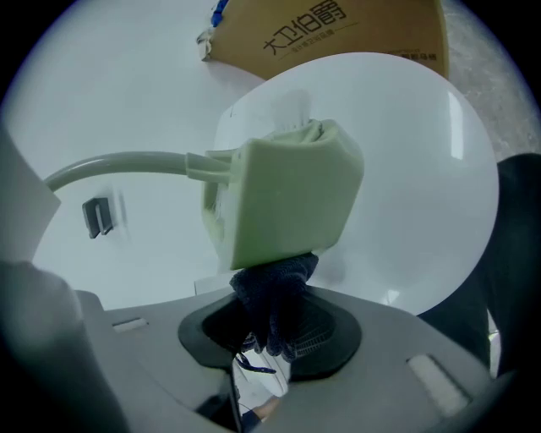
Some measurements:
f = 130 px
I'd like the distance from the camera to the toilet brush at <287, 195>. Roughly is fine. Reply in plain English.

As far as I can tell, the toilet brush at <287, 195> is 7 cm from the camera.

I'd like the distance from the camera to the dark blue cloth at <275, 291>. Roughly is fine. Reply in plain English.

As far as I can tell, the dark blue cloth at <275, 291> is 8 cm from the camera.

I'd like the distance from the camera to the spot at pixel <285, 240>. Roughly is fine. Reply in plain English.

As far as I can tell, the spot at pixel <285, 240> is 9 cm from the camera.

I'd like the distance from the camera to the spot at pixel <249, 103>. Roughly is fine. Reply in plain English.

As far as I can tell, the spot at pixel <249, 103> is 24 cm from the camera.

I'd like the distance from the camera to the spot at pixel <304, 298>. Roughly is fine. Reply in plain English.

As far as I can tell, the spot at pixel <304, 298> is 8 cm from the camera.

